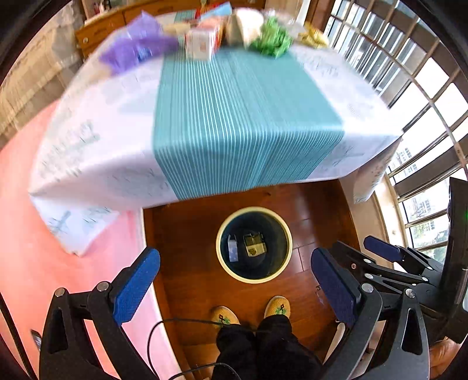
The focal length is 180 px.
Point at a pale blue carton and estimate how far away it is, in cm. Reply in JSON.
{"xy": [232, 248], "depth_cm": 72.9}
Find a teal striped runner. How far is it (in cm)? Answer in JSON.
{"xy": [243, 123], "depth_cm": 17.2}
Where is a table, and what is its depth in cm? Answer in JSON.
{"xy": [96, 152], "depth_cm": 15.2}
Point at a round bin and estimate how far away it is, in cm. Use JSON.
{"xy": [254, 245], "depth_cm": 73.9}
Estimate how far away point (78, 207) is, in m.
0.210
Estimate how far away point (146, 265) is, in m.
0.089
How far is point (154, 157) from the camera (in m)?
0.164
